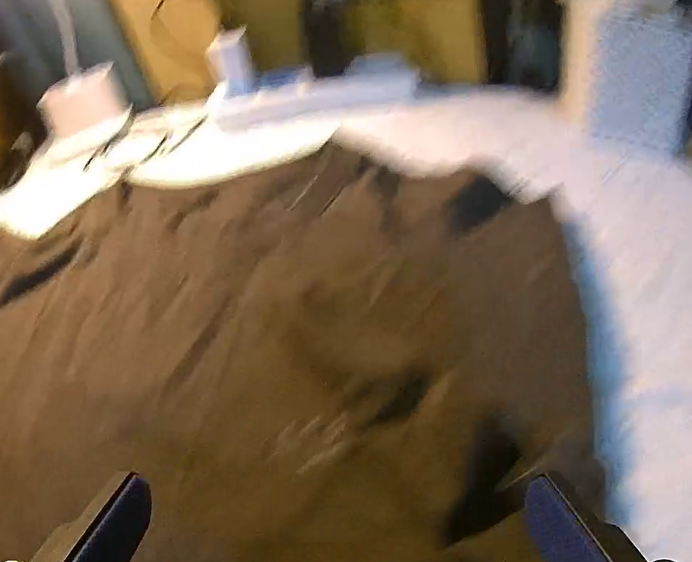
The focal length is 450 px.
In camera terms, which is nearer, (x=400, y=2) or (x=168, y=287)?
(x=168, y=287)

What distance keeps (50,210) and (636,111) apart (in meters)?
0.487

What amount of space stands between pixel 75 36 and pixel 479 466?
535 mm

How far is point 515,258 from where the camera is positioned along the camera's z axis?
21.0cm

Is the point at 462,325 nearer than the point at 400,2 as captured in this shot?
Yes

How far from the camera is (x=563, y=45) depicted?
0.330 metres

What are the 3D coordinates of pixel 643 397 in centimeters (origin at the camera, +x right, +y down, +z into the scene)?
(13.0, 4.5, 16.0)

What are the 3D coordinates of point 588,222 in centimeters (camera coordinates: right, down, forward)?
(14.5, -4.0, 24.4)

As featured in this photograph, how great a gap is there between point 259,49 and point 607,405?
16.00 inches

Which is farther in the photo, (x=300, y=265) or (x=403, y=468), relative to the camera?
(x=300, y=265)

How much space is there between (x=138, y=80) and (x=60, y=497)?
444mm

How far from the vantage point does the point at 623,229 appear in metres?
0.237

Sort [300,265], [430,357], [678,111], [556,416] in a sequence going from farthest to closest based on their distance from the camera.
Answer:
[678,111] > [300,265] > [430,357] > [556,416]

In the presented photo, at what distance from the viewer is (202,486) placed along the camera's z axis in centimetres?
15.5

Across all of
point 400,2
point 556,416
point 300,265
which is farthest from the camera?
point 400,2

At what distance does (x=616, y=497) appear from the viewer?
13.3cm

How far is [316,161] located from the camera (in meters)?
0.295

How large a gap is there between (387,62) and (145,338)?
13.14 inches

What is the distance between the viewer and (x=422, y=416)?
6.32 inches

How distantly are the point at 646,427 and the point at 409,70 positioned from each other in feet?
1.156

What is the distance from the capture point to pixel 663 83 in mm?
249

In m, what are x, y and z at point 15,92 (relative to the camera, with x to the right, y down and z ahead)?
(-0.408, -0.259, 0.421)

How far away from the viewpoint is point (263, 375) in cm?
18.9
